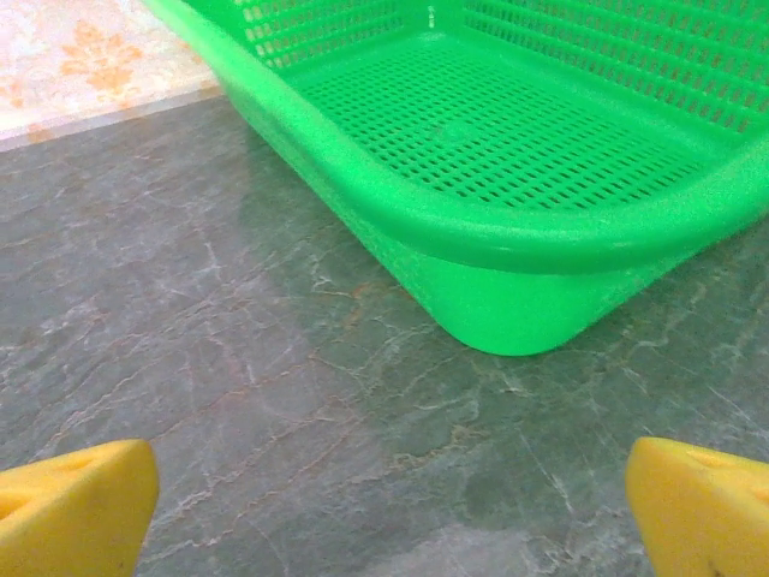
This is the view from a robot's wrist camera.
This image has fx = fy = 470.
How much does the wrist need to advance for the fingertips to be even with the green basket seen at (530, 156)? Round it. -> about 0.21 metres
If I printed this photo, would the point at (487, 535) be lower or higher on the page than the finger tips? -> lower
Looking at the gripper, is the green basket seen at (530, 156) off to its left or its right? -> right
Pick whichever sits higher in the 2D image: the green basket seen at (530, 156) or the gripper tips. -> the green basket seen at (530, 156)
